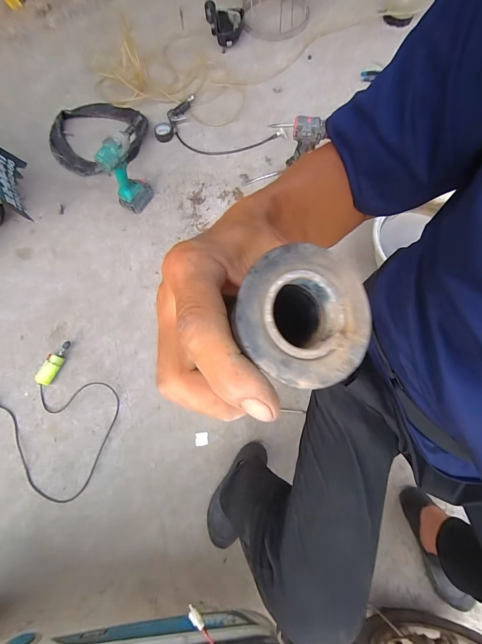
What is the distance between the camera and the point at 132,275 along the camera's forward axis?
971 mm

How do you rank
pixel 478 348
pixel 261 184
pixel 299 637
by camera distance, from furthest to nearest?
pixel 261 184 → pixel 299 637 → pixel 478 348

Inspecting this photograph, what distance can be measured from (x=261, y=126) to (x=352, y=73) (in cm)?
50.3

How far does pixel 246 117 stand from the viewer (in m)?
1.14

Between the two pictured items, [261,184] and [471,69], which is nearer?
[471,69]

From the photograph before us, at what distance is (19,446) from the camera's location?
812 mm

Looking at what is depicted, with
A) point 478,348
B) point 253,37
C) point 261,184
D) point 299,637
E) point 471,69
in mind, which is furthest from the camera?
point 253,37

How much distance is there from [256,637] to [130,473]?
469mm

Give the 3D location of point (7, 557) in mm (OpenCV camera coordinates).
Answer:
(-591, 593, 731)

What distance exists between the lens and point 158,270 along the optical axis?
0.98 meters

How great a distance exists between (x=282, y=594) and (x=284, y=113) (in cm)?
142.0

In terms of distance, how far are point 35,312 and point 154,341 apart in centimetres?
40.4

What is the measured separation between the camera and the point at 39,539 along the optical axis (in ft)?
2.44

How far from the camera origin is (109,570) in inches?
28.78

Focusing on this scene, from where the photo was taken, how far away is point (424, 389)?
1.095 feet

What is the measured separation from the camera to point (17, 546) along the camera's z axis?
0.74 metres

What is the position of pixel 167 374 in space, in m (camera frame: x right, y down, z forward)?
(-0.035, 0.025, 0.137)

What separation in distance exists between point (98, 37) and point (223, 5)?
2.137ft

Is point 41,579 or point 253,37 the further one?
point 253,37

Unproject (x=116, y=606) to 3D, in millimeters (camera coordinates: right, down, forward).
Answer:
(-305, 694, 705)

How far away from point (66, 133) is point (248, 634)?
156.1 cm

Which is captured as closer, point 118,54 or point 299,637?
point 299,637

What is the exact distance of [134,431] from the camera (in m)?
0.84
